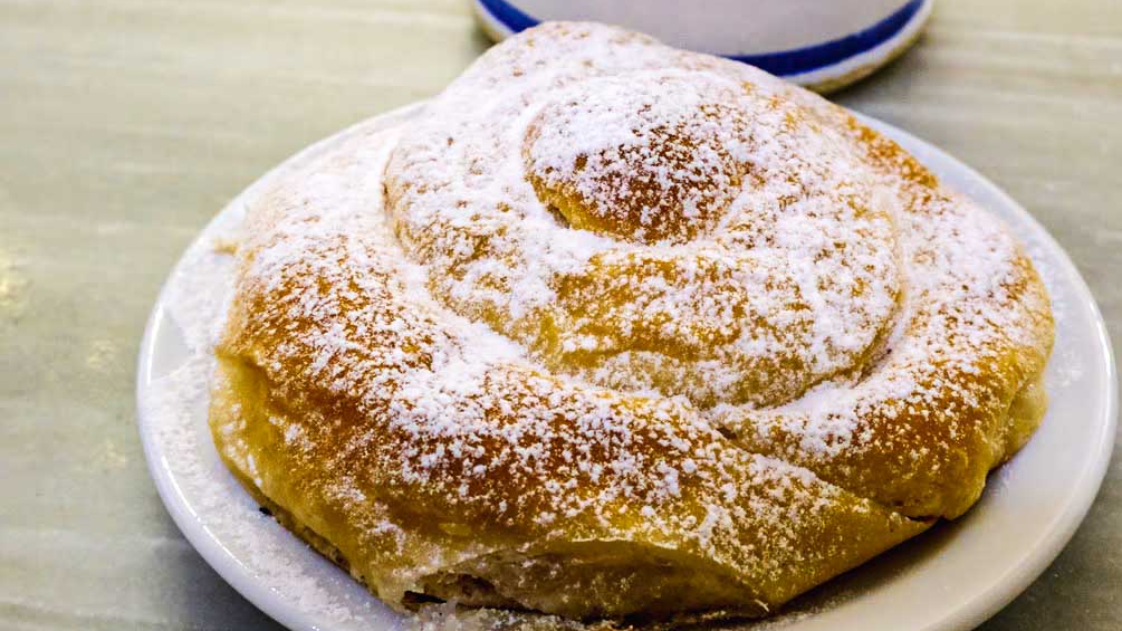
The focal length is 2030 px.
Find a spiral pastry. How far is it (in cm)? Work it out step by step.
Pixel: (619, 338)
Edges: (223, 345), (1047, 332)
Span in pixels = √((1047 - 223)² + (345 - 332)²) = 824 px
Real span ≈ 12.3 cm
Distance from the camera = focal length · real span / span in pixels = 2030 · 12.3 / 824 = 30.3 cm
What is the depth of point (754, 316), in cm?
30.1
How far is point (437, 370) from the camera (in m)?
0.297
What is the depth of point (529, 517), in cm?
28.4
